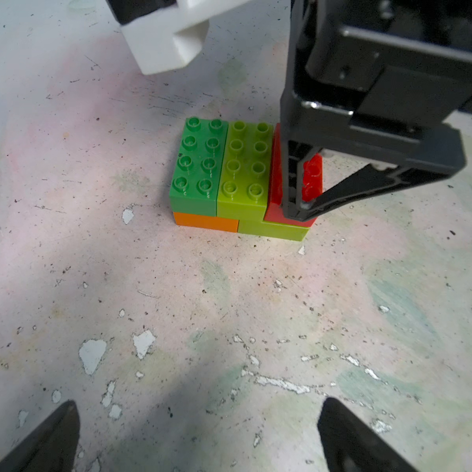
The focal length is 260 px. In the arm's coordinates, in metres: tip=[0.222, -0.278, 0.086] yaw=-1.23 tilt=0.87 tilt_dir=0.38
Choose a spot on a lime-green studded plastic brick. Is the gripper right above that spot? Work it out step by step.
Lime-green studded plastic brick: at (246, 169)
Going straight down, the gripper lands at: (205, 389)
Gap right in the picture ≈ 0.028 m
Gap up in the picture ≈ 0.121 m
Picture right, in the arm's axes = (cos(yaw), sin(yaw)) = (cos(-1.23), sin(-1.23)) = (0.334, -0.942)
Picture up, in the arm's axes = (-sin(yaw), cos(yaw)) = (0.942, 0.334)
Move = gap right × picture right + gap up × picture up = 0.028 × (0.334, -0.942) + 0.121 × (0.942, 0.334) = (0.123, 0.014) m
New position = tip + move = (0.222, -0.278) + (0.123, 0.014) = (0.345, -0.264) m
Distance to move = √(0.123² + 0.014²) = 0.124 m
Lined up (within 0.02 m)? 0.124 ≥ 0.02, so no
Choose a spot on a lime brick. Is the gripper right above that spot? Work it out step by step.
Lime brick: at (261, 228)
Going straight down, the gripper lands at: (205, 389)
Gap right in the picture ≈ 0.040 m
Gap up in the picture ≈ 0.095 m
Picture right, in the arm's axes = (cos(yaw), sin(yaw)) = (cos(-1.23), sin(-1.23)) = (0.334, -0.942)
Picture up, in the arm's axes = (-sin(yaw), cos(yaw)) = (0.942, 0.334)
Move = gap right × picture right + gap up × picture up = 0.040 × (0.334, -0.942) + 0.095 × (0.942, 0.334) = (0.103, -0.006) m
New position = tip + move = (0.222, -0.278) + (0.103, -0.006) = (0.325, -0.284) m
Distance to move = √(0.103² + (-0.006)²) = 0.103 m
Lined up (within 0.02 m)? 0.103 ≥ 0.02, so no
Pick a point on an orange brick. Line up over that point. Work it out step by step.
Orange brick: at (185, 220)
Going straight down, the gripper lands at: (205, 389)
Gap right in the picture ≈ -0.013 m
Gap up in the picture ≈ 0.103 m
Picture right, in the arm's axes = (cos(yaw), sin(yaw)) = (cos(-1.23), sin(-1.23)) = (0.334, -0.942)
Picture up, in the arm's axes = (-sin(yaw), cos(yaw)) = (0.942, 0.334)
Move = gap right × picture right + gap up × picture up = -0.013 × (0.334, -0.942) + 0.103 × (0.942, 0.334) = (0.093, 0.047) m
New position = tip + move = (0.222, -0.278) + (0.093, 0.047) = (0.315, -0.231) m
Distance to move = √(0.093² + 0.047²) = 0.104 m
Lined up before moving (within 0.02 m)? 0.104 ≥ 0.02, so no
